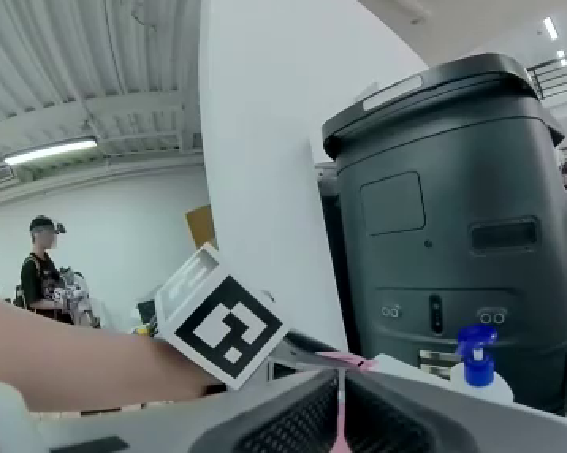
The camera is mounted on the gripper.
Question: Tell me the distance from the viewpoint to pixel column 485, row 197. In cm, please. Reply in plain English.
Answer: Pixel column 485, row 197 is at a depth of 32.6 centimetres.

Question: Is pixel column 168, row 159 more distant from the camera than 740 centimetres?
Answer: No.

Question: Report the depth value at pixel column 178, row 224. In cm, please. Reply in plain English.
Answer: Pixel column 178, row 224 appears at a camera distance of 356.1 centimetres.

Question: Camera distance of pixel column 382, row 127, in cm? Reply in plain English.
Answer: Along the camera's viewing axis, pixel column 382, row 127 is 46.9 centimetres out.

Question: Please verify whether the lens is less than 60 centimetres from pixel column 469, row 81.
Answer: Yes.

